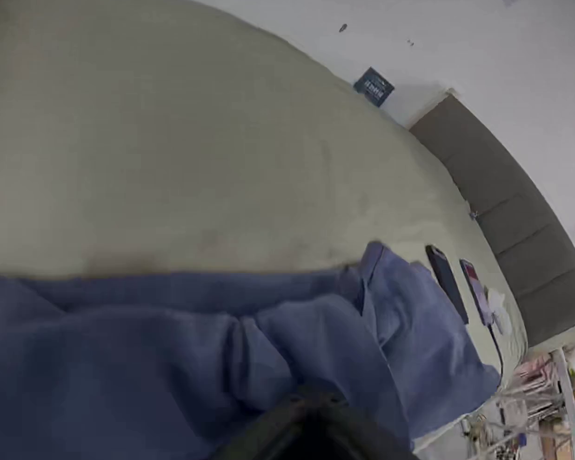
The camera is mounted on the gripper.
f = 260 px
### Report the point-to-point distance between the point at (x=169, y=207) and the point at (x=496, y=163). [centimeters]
107.0

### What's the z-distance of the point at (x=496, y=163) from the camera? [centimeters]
77.0

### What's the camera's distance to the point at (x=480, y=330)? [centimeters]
39.5

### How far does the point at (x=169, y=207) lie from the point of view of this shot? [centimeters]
16.9

